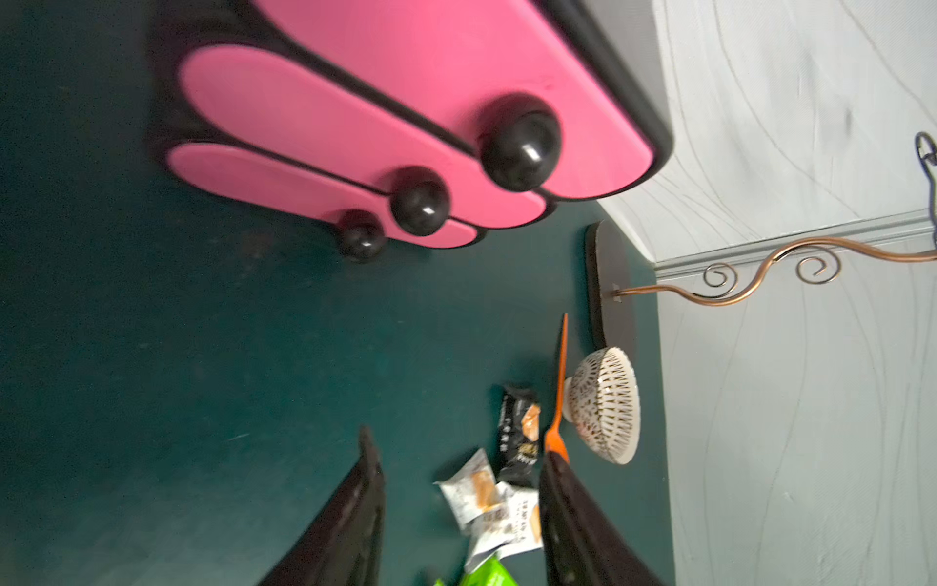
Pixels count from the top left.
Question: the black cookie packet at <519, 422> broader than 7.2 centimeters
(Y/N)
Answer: N.

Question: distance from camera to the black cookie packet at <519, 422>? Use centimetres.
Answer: 29.5 centimeters.

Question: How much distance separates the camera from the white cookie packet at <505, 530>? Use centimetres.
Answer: 26.2 centimeters.

